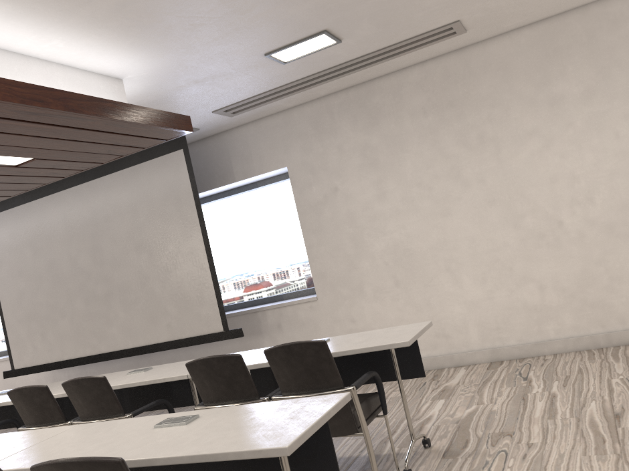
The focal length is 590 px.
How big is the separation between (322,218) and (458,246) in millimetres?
1432

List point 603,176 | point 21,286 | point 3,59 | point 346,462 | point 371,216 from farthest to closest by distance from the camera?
point 21,286
point 371,216
point 603,176
point 346,462
point 3,59

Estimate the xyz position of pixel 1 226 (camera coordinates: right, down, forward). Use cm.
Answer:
(-385, -12, 724)

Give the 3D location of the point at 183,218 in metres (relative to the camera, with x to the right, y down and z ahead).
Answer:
(-1.37, -0.17, 6.16)

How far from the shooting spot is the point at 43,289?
702 cm

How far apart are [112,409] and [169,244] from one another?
2.74 metres

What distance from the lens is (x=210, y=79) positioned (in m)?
4.78

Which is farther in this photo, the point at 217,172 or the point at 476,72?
the point at 217,172

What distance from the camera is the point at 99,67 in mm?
4032

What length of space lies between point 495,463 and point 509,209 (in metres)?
2.74

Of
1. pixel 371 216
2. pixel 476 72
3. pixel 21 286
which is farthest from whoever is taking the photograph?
pixel 21 286

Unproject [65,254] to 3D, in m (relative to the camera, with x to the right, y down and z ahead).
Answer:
(-2.88, 0.22, 6.85)

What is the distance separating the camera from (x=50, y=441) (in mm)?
2745

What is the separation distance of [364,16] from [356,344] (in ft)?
7.59

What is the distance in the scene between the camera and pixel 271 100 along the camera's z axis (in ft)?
19.0

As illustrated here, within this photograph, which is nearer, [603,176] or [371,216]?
[603,176]

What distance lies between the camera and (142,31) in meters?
3.62

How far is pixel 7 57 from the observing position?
344cm

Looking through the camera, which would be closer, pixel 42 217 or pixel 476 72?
pixel 476 72

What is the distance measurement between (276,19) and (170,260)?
3.16 metres

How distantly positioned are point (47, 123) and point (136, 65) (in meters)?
0.91

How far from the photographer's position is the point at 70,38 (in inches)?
138

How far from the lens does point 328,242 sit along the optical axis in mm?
6205
